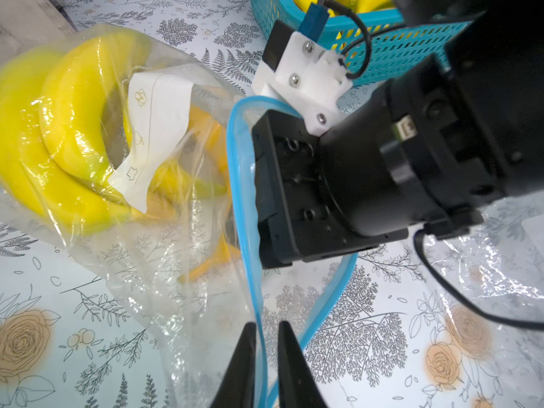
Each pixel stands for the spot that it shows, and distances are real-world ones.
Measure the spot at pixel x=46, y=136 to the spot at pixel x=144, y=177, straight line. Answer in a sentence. The segment joining the spot at pixel x=46, y=136 and the spot at pixel x=144, y=177 has a length of 2.5 inches.
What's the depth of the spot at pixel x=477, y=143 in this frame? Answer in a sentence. The distance from the camera to the spot at pixel x=477, y=143 is 3.0 inches.
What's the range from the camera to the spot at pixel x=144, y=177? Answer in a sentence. Measured from the camera, the spot at pixel x=144, y=177 is 6.2 inches away.
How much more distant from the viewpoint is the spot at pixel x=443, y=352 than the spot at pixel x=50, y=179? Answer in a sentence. Relative to the camera, the spot at pixel x=443, y=352 is deeper than the spot at pixel x=50, y=179 by 2.1 inches.
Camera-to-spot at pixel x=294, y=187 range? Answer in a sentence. By my estimate, the spot at pixel x=294, y=187 is 4.1 inches from the camera.
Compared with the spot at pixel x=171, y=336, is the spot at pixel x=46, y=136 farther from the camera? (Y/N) N
